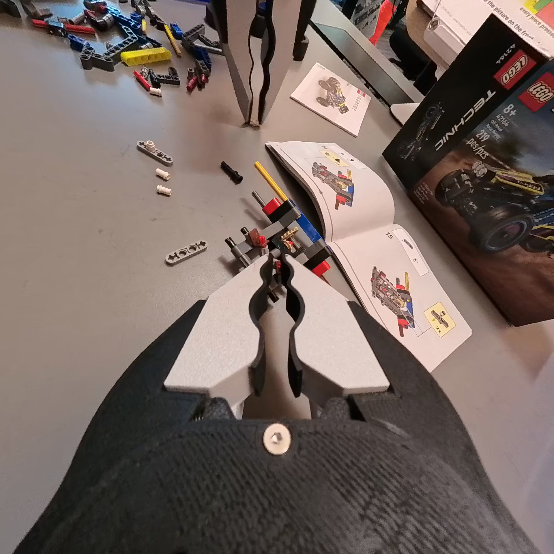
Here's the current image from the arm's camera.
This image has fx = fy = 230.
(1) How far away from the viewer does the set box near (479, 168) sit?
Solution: Maybe 0.231 meters.
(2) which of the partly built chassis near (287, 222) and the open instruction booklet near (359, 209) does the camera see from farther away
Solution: The open instruction booklet is the more distant one.
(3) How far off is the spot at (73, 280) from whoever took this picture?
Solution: Around 0.137 meters.
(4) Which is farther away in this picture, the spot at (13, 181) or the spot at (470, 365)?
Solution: I'd go with the spot at (470, 365).
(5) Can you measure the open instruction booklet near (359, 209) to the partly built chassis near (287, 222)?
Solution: Approximately 0.087 meters.
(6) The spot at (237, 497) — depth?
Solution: It's about 0.042 meters away.
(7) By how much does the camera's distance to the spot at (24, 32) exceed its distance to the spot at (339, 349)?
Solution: Around 0.133 meters deeper.
